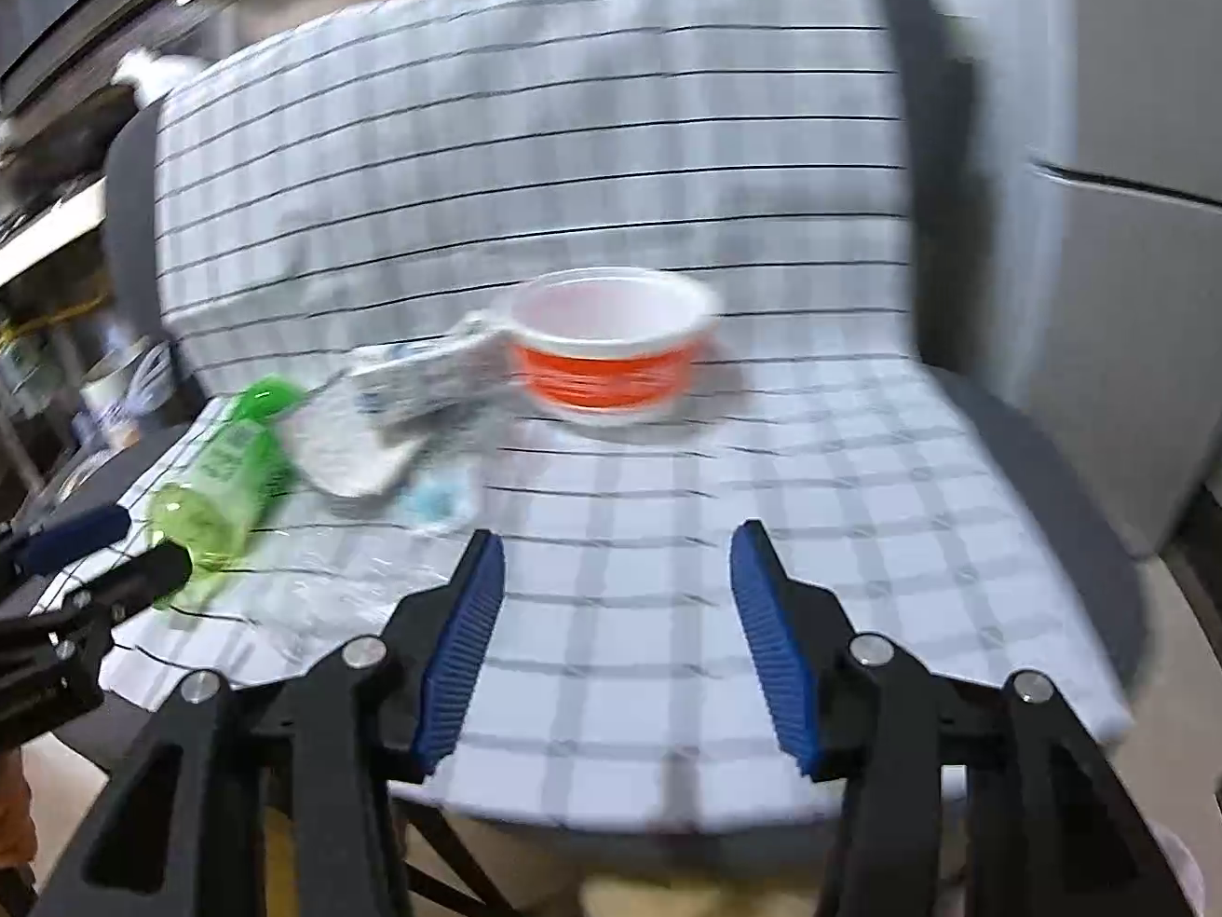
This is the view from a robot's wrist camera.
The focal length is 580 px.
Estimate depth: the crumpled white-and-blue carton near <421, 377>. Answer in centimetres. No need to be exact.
about 35 cm

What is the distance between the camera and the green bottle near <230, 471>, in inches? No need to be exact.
about 12 in

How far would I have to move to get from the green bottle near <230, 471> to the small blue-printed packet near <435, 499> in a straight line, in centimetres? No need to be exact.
about 14 cm

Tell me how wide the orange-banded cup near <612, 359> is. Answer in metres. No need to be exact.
about 0.13 m

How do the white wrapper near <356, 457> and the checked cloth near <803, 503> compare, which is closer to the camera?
the checked cloth

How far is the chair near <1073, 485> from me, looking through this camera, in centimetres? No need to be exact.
about 26 cm

